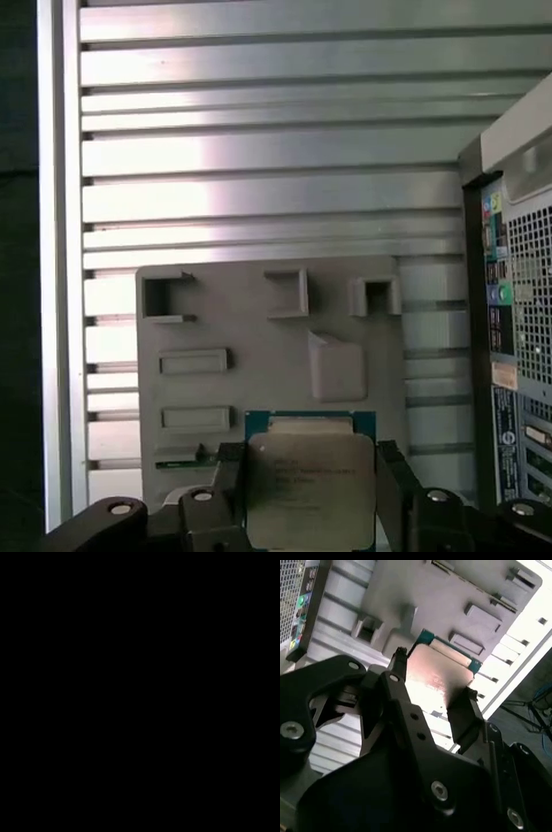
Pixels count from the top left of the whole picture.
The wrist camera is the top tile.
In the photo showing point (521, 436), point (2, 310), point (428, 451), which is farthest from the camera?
point (2, 310)

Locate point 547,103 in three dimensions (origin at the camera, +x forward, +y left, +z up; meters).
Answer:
(0.247, -0.150, 0.095)

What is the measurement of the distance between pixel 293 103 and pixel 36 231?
1.09 meters

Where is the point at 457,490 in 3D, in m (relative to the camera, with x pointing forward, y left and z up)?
(0.374, -0.151, -0.179)

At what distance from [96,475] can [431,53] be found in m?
0.46

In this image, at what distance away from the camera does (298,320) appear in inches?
14.83

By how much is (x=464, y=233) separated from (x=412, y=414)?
0.513ft

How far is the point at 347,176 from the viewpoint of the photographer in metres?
0.39

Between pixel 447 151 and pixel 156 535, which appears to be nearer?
pixel 156 535

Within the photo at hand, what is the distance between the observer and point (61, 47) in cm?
40.3

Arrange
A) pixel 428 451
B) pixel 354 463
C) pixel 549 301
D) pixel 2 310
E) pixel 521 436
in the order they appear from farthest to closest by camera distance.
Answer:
pixel 2 310
pixel 428 451
pixel 521 436
pixel 549 301
pixel 354 463

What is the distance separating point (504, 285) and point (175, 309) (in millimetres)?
258

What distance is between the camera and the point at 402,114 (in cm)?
39.2

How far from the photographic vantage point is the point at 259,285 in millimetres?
379

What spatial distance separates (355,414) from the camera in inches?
6.46

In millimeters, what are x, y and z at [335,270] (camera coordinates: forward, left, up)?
(380, -49, 5)

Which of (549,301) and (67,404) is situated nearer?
(549,301)

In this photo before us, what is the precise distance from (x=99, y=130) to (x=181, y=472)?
0.975ft

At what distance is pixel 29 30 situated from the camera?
1.29 metres

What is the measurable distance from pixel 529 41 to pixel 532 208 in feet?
0.65

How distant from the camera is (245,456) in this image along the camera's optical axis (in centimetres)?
15.0

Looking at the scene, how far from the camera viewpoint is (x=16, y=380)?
122.4cm

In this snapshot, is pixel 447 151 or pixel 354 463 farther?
pixel 447 151
